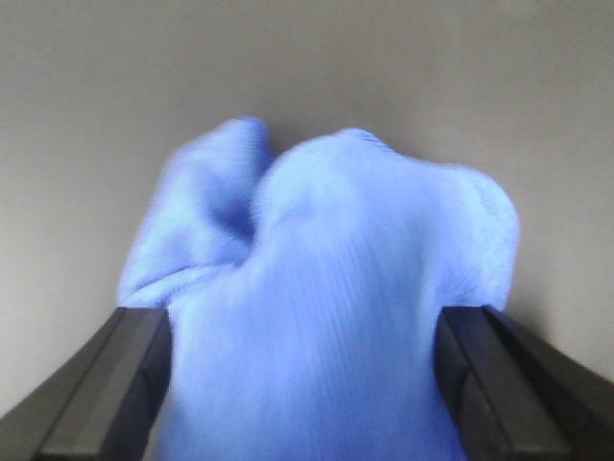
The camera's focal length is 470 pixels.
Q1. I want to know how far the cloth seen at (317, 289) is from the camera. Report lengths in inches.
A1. ~4.3 inches

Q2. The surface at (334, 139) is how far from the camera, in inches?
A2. ~5.6 inches

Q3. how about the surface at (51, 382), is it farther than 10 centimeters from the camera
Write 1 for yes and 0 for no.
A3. 0

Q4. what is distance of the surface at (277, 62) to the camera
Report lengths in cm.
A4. ~16.4 centimeters

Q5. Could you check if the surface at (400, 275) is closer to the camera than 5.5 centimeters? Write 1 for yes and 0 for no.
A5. 0

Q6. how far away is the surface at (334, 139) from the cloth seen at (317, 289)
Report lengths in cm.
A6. ~5.1 centimeters

